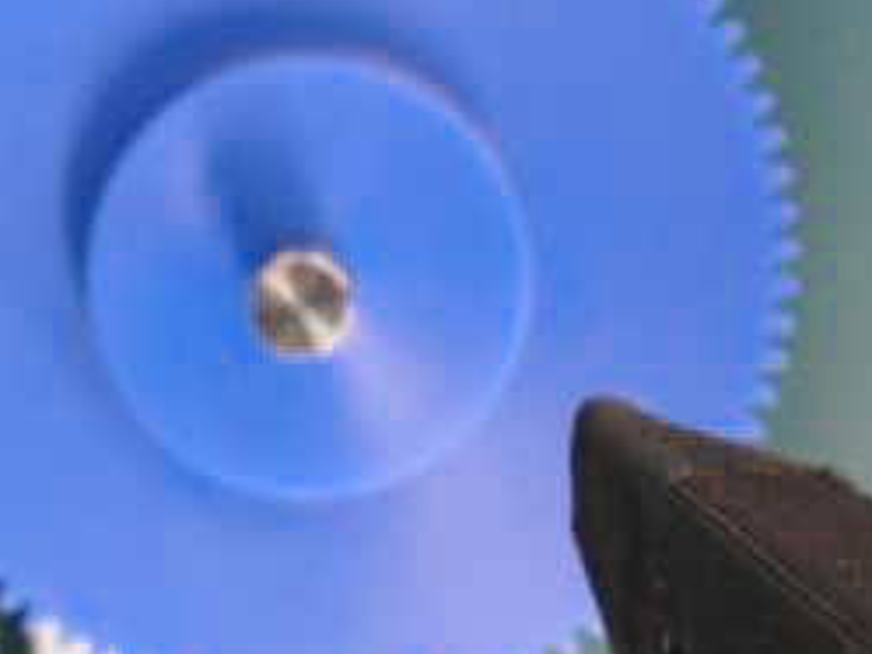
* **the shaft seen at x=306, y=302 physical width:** 0.5 inches
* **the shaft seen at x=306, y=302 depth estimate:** 10.1 inches
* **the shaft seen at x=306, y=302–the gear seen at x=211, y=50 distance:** 1.6 inches
